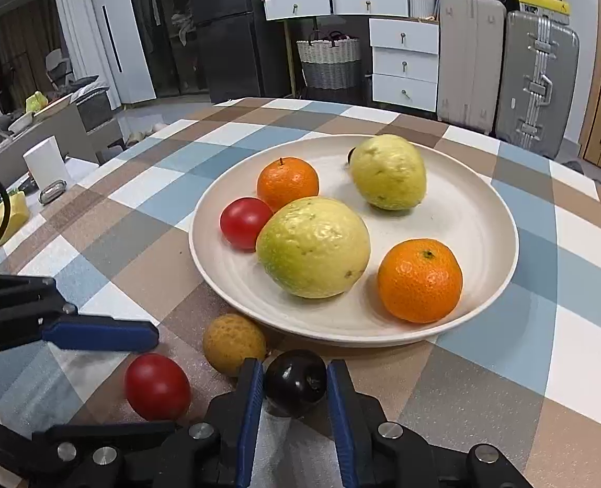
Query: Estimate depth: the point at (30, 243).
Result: 0.262 m.
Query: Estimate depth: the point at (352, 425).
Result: 0.076 m.
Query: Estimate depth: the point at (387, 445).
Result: 0.066 m.
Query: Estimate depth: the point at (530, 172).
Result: 0.270 m.
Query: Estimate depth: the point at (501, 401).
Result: 0.112 m.
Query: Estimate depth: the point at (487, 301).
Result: 0.121 m.
